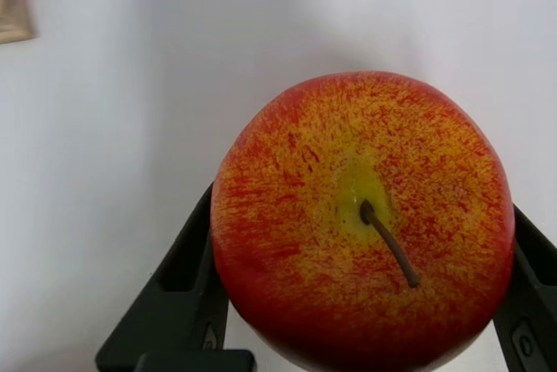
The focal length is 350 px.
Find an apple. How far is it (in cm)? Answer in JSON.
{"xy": [361, 137], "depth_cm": 7.4}
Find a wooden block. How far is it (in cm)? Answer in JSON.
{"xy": [5, 28], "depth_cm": 13.4}
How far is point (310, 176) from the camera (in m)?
0.072
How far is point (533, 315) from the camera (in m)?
0.075
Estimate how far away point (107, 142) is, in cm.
13.8
